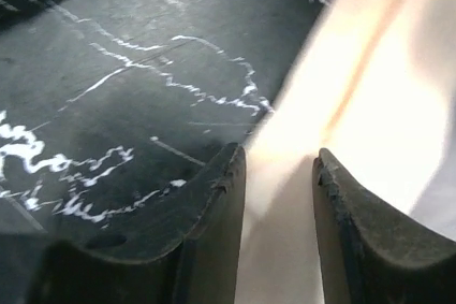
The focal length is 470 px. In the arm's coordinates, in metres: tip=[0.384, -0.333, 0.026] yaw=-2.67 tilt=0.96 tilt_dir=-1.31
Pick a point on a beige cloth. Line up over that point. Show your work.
Beige cloth: pixel (430, 28)
Where the gripper would land: (271, 153)
Offset right in the image ≈ 0.059 m
Offset up in the image ≈ 0.046 m
Image right, in the arm's axes = (cos(yaw), sin(yaw)) = (cos(-2.67), sin(-2.67)) = (-0.891, -0.454)
Image up, in the arm's axes = (-sin(yaw), cos(yaw)) = (0.454, -0.891)
Move = offset right × image right + offset up × image up = 0.059 × (-0.891, -0.454) + 0.046 × (0.454, -0.891) = (-0.032, -0.068) m
Goal = tip + move = (0.384, -0.333) + (-0.032, -0.068) = (0.352, -0.401) m
Distance to move = √((-0.032)² + (-0.068)²) = 0.075 m
Lined up before moving (within 0.02 m)? 0.075 ≥ 0.02, so no
